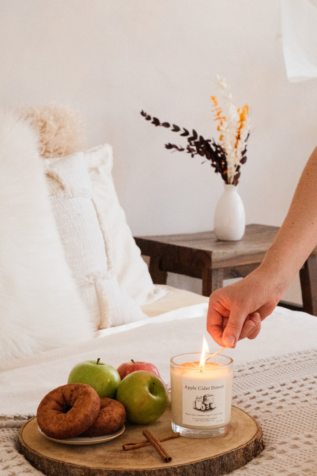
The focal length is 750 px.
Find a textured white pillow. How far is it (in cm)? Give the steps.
Pixel: (86, 242)
Endpoints: (59, 159), (115, 325)
Size in the image = √((115 − 59)² + (325 − 159)²) = 175 px
Real size ≈ 36.6 cm
Distance = focal length × real size ÷ size in the image = 750 × 36.6 ÷ 175 = 156.9 cm
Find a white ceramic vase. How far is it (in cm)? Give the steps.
Pixel: (229, 215)
Endpoints: (229, 241), (230, 184)
Size in the image = √((230 − 229)² + (241 − 184)²) = 57 px
Real size ≈ 15.8 cm
Distance = focal length × real size ÷ size in the image = 750 × 15.8 ÷ 57 = 207.9 cm
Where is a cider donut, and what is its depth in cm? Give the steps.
Pixel: (68, 411)
Endpoints: (39, 427), (97, 393)
Size in the image = √((97 − 39)² + (427 − 393)²) = 67 px
Real size ≈ 8.5 cm
Distance = focal length × real size ÷ size in the image = 750 × 8.5 ÷ 67 = 95.1 cm
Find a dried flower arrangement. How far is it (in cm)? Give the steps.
Pixel: (228, 137)
Endpoints: (142, 110), (246, 158)
Size in the image = √((246 − 142)² + (158 − 110)²) = 115 px
Real size ≈ 31.6 cm
Distance = focal length × real size ÷ size in the image = 750 × 31.6 ÷ 115 = 206.1 cm
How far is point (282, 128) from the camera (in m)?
2.63
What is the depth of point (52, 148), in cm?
172.3
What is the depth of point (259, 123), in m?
2.55
